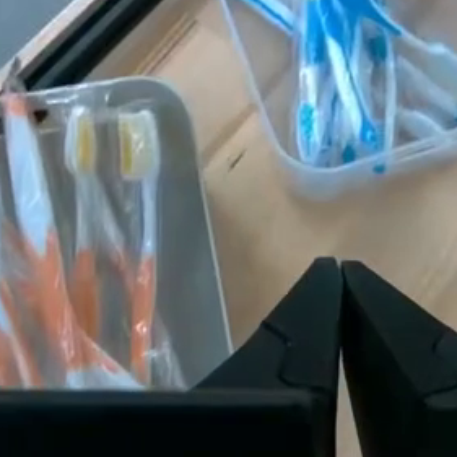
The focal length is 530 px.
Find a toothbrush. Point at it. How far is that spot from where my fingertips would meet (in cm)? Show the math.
Where the fingertips would meet: at (340, 293), depth ≈ 11.0 cm
Toothbrush: at (137, 129), depth ≈ 22.9 cm
Forward = object depth - fingertip depth = 22.9 - 11.0 = 11.9 cm
Right of the fingertips ≈ -7.7 cm
Down from the fingertips ≈ -5.0 cm
Straight-line distance = √(forward² + right² + down²) = √(11.9² + (-7.7)² + (-5.0)²) = 15.0 cm
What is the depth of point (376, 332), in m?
0.07
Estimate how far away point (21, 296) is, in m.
0.22
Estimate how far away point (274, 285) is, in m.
0.29
